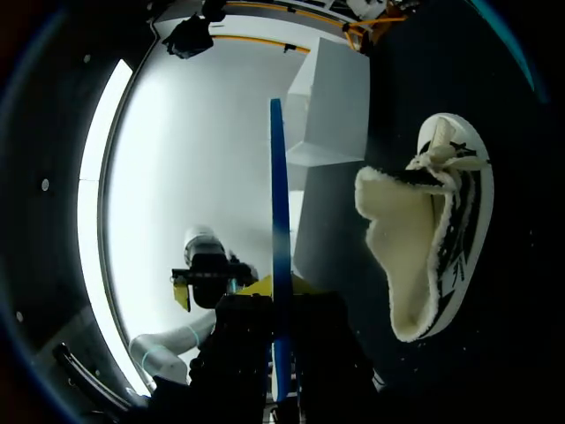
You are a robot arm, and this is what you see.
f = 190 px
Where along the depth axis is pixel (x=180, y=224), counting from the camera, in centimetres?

Approx. 148.7 cm.

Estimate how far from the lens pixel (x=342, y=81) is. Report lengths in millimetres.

Approx. 319 mm.

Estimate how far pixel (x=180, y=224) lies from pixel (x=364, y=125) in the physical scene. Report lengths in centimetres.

Approx. 160.6 cm.

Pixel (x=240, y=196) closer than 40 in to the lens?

No.

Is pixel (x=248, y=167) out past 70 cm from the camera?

Yes.

